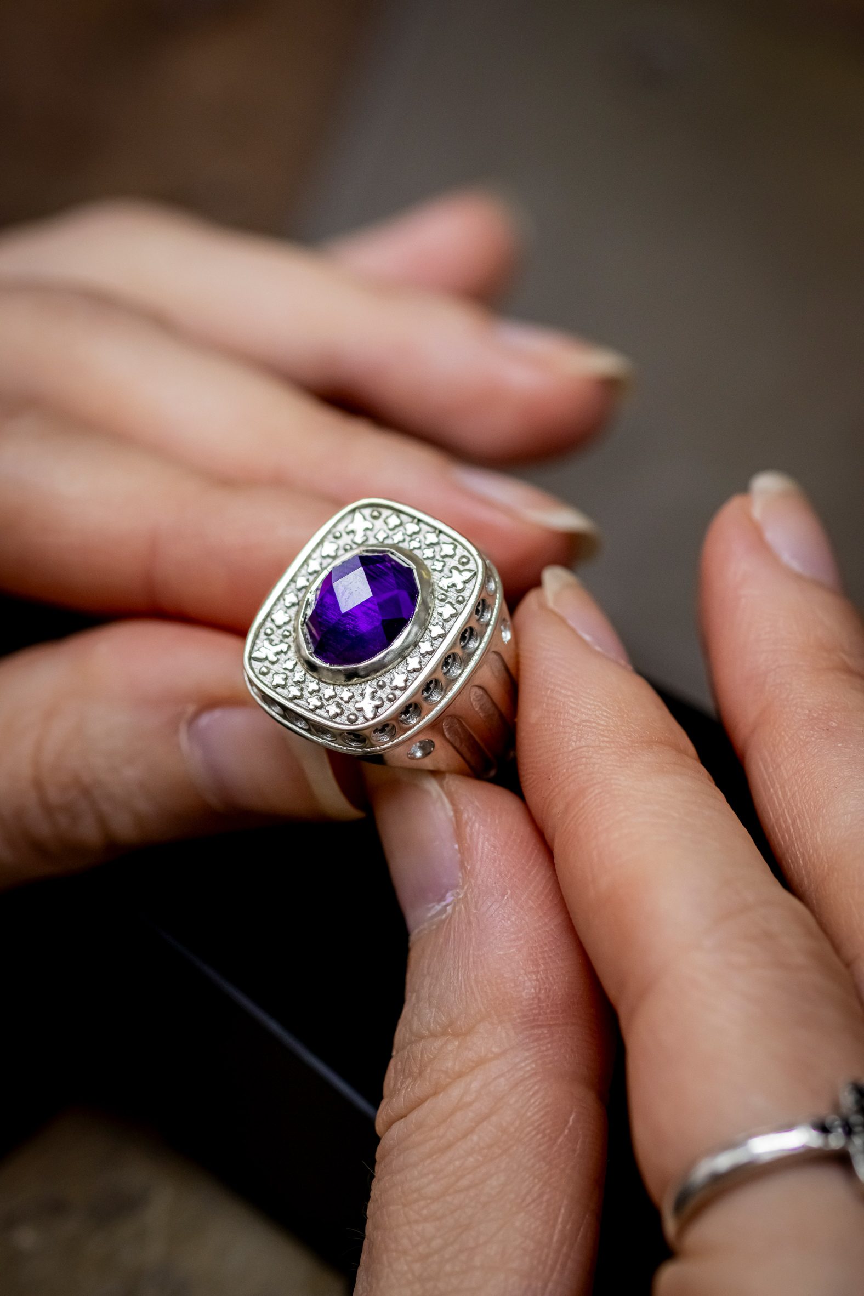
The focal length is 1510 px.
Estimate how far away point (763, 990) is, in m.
0.104
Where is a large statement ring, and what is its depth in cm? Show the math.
Pixel: (389, 644)
Opposite edges: (295, 559), (508, 753)
Size in the image = sqrt((508 - 295)^2 + (753 - 559)^2) = 288 px
Physical size: about 2.4 cm
Depth = focal length * physical size / size in the image = 1510 * 2.4 / 288 = 12.6 cm
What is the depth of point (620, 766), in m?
0.120
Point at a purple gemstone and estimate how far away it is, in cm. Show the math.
Pixel: (362, 608)
Opposite edges: (316, 656), (403, 561)
Size in the image = sqrt((403 - 316)^2 + (656 - 561)^2) = 129 px
Physical size: about 1.1 cm
Depth = focal length * physical size / size in the image = 1510 * 1.1 / 129 = 12.9 cm
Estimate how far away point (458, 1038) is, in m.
0.119
